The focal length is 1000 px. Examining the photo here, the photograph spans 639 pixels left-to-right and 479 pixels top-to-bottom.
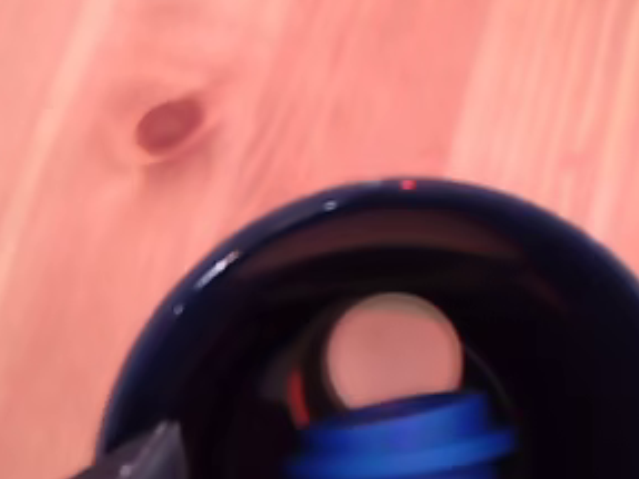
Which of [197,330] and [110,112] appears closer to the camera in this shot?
[197,330]

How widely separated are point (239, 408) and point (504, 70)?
0.102 m

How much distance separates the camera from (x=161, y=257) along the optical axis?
0.230 metres

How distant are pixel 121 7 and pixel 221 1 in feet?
0.077

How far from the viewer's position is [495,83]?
238 mm

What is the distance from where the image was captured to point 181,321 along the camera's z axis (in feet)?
0.454

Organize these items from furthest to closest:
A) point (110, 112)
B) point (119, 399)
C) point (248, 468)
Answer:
point (110, 112) > point (248, 468) > point (119, 399)

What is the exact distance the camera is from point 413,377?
179 mm

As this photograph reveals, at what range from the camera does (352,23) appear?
240 mm

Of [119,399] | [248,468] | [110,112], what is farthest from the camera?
[110,112]

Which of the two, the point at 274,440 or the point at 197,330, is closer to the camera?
the point at 197,330

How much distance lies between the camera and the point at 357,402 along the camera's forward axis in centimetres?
17.7

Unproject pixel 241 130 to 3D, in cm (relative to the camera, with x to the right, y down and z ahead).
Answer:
(-1.8, -2.6, 23.6)

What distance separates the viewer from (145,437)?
0.123 metres

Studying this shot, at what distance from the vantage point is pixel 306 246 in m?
0.154

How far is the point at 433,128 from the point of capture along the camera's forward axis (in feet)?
0.775

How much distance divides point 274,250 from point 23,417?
0.334 feet

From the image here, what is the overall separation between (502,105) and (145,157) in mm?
84

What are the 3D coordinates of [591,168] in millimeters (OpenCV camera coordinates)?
(65, -17, 235)

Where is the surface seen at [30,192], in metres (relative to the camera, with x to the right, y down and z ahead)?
(-0.065, -0.011, 0.232)

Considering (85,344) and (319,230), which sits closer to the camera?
(319,230)

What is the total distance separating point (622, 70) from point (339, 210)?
4.84 inches

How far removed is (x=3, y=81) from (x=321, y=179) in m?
0.076
